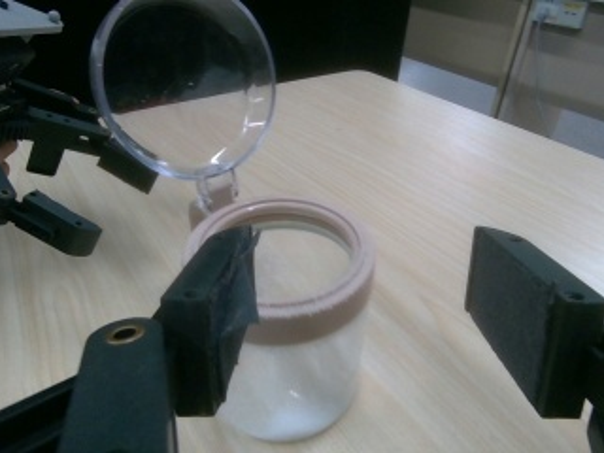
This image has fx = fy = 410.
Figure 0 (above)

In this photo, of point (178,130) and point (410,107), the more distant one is point (410,107).
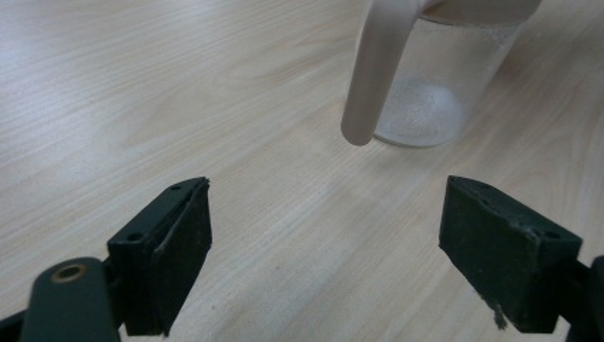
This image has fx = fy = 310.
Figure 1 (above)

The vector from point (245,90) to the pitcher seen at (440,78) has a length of 12.6 centimetres.
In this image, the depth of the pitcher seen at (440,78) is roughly 15.1 centimetres.
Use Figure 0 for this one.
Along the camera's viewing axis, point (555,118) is 152.4 centimetres out.
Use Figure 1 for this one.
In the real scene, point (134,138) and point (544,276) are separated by 19.2 centimetres, point to point.
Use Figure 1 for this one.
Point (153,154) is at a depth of 17.2 centimetres.
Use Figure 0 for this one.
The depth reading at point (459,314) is 25.9 centimetres.
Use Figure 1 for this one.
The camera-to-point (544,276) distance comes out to 6.2 centimetres.
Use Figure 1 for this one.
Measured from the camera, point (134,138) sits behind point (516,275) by 11.3 centimetres.
